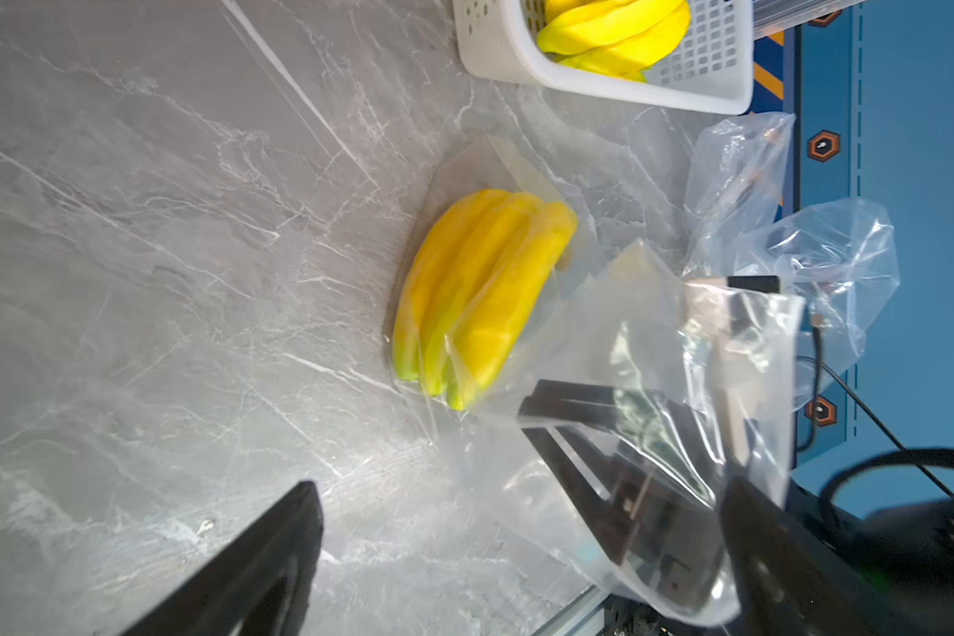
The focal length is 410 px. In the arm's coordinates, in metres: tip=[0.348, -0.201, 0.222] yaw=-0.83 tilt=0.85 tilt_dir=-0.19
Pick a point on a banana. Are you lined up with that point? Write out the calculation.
Banana: at (637, 7)
Going straight down, the gripper lands at: (294, 357)
Offset right in the image ≈ 0.226 m
Offset up in the image ≈ 0.247 m
Image right, in the arm's axes = (cos(yaw), sin(yaw)) = (cos(-0.83), sin(-0.83)) = (0.675, -0.738)
Image up, in the arm's axes = (-sin(yaw), cos(yaw)) = (0.738, 0.675)
Move = offset right * image right + offset up * image up = 0.226 * (0.675, -0.738) + 0.247 * (0.738, 0.675) = (0.335, 0.000) m
New position = tip + move = (0.348, -0.201) + (0.335, 0.000) = (0.683, -0.201) m
Length of the move = sqrt(0.335^2 + 0.000^2) = 0.335 m
Lined up (within 0.02 m)? 0.335 >= 0.02, so no
